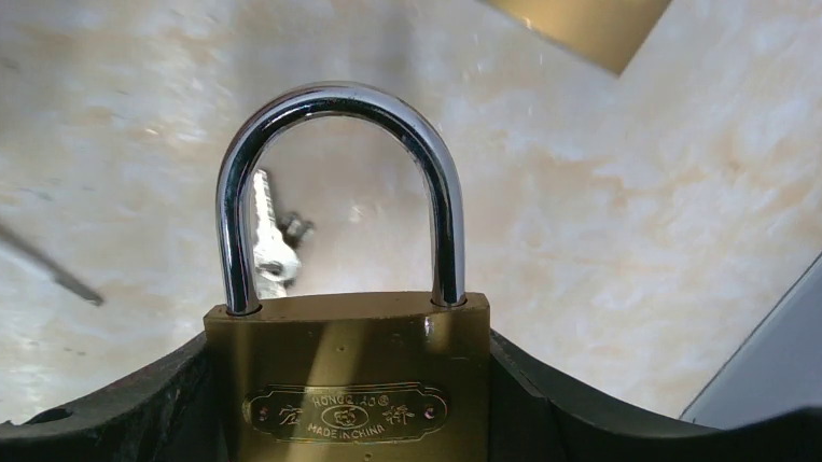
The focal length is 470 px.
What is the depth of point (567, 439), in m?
0.077
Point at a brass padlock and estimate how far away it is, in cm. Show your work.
Position in the image: (352, 371)
Edges: (226, 291), (463, 291)
Size in the image = 463 − 226 = 237 px
Actual size ≈ 5.5 cm
Depth = focal length × actual size / size in the image = 470 × 5.5 / 237 = 10.9 cm
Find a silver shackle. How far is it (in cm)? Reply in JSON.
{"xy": [324, 99], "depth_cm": 9.9}
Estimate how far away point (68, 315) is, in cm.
18.9
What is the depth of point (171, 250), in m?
0.178
